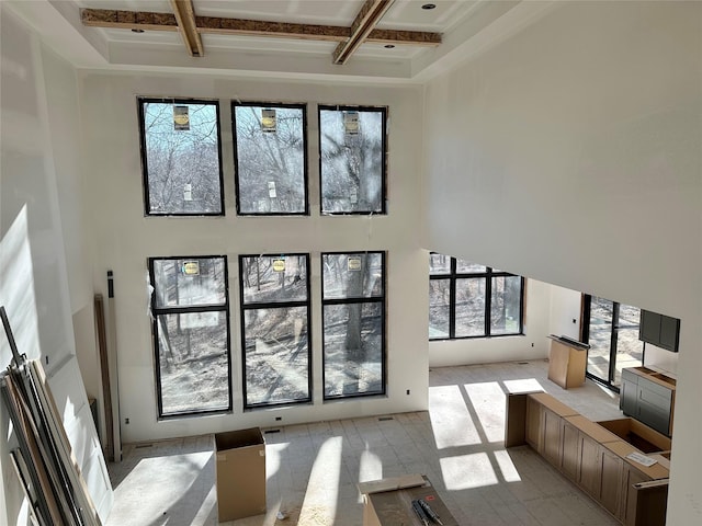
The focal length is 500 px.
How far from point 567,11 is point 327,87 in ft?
10.8

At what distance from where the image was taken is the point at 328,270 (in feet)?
22.9

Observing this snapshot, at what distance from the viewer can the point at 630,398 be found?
7.14 metres

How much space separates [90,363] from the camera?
599 cm

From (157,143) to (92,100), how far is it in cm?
83

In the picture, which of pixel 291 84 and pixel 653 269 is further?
pixel 291 84

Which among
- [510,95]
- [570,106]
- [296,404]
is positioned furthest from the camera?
[296,404]

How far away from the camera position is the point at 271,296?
679cm

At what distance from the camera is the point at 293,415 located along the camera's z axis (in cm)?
692

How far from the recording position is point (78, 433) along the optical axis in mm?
4633

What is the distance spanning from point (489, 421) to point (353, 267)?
2.87 metres

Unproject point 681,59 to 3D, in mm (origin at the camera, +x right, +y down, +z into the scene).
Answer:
(1979, -1218, 2984)

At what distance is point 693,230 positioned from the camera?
293cm

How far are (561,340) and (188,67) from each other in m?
7.10

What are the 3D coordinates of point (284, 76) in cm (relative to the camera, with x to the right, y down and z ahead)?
(-82, -231, 617)

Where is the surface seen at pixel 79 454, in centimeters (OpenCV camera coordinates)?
(-249, 176, 457)

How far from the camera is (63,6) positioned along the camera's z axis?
422cm

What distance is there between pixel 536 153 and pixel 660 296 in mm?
1707

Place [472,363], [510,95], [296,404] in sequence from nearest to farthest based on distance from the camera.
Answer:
[510,95], [296,404], [472,363]

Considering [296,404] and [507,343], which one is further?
[507,343]

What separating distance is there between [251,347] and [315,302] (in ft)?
3.47

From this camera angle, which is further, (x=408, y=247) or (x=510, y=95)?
(x=408, y=247)

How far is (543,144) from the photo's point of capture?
4270 mm
